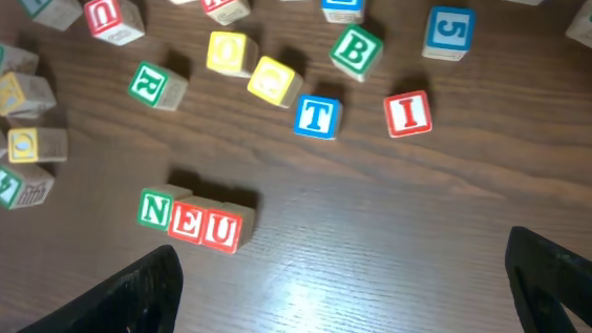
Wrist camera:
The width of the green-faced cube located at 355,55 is 0.033 m.
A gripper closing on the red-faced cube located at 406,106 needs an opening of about 0.030 m.
